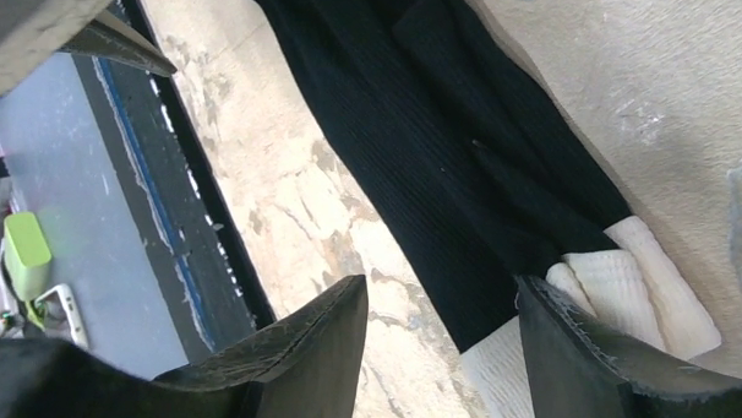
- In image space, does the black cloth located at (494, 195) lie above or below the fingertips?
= above
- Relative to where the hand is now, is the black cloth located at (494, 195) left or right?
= right
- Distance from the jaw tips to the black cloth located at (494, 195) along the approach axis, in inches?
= 1.0
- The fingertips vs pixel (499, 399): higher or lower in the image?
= higher
